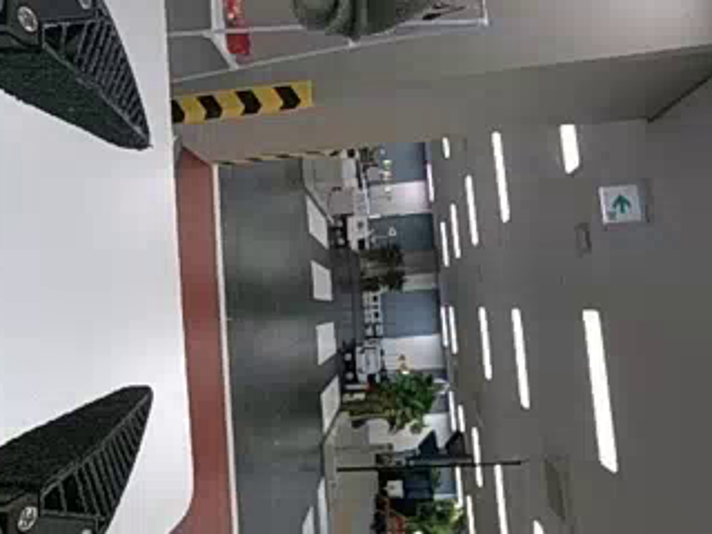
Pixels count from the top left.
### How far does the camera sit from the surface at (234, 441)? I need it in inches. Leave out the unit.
127.4

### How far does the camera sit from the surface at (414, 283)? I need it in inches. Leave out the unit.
416.8

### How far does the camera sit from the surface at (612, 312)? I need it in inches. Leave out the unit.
143.4

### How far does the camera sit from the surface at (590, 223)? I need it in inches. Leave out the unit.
153.5

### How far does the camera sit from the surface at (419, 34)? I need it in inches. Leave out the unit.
82.4

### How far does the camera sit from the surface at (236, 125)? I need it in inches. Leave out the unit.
97.7

